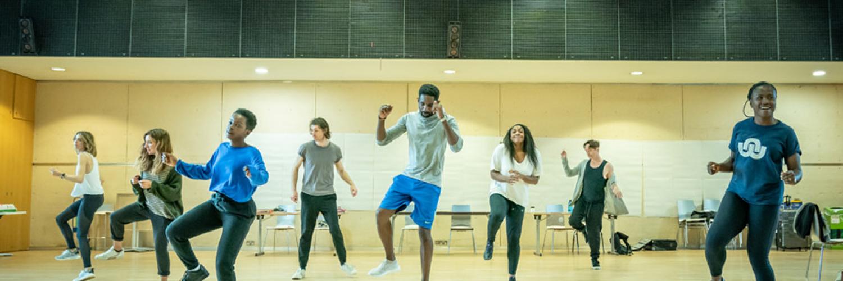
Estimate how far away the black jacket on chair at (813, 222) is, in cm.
525.4
